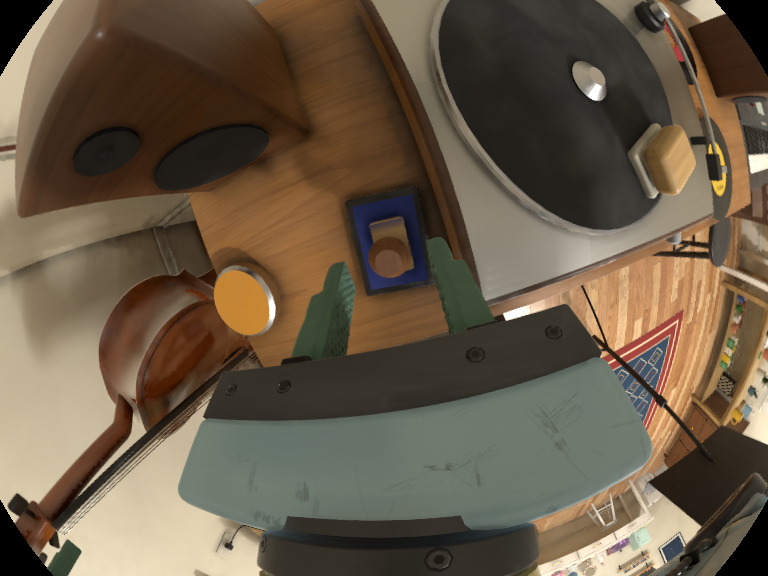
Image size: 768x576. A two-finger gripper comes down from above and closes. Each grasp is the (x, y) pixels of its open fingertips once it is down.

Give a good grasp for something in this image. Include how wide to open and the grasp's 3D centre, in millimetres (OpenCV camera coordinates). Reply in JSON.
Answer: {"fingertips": [[228, 262], [273, 331]], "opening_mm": 90, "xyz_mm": [-145, 10, 261]}

